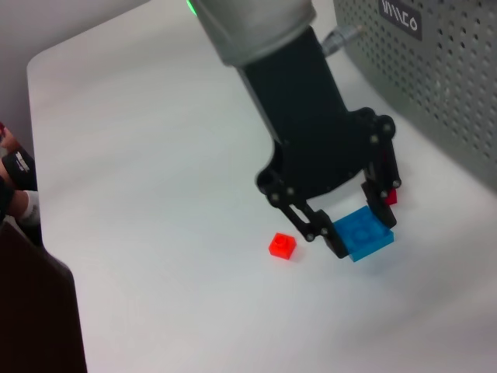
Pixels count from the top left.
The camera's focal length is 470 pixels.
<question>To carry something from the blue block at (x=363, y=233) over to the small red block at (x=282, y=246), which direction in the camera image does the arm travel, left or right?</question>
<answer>Left</answer>
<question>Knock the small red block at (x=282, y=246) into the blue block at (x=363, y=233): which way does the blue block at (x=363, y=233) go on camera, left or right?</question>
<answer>Right</answer>
